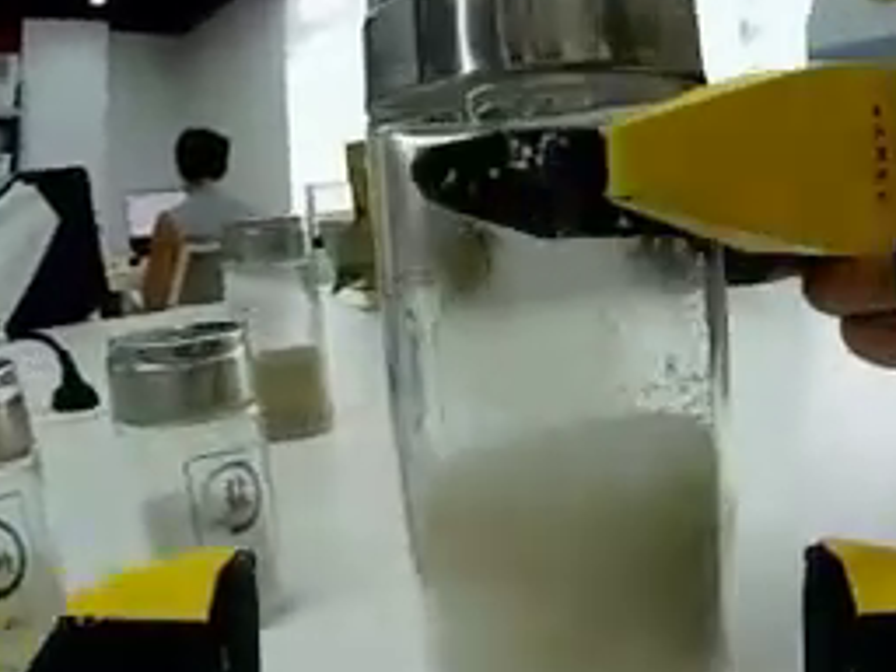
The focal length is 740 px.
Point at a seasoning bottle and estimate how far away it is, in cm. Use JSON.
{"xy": [547, 327], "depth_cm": 9.1}
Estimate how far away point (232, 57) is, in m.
4.61
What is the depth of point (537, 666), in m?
0.09
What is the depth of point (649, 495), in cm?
9.5
